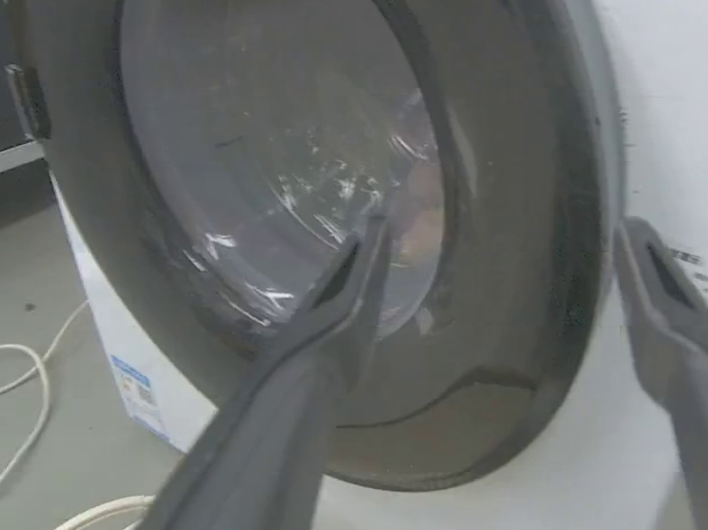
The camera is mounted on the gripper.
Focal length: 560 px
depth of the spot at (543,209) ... 228 millimeters
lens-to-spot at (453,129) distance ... 254 millimeters
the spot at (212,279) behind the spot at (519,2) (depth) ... 313 millimeters
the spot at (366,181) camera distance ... 396 millimeters
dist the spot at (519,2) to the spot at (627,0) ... 52 millimeters
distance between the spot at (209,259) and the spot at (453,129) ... 312 millimeters
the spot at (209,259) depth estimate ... 513 millimeters
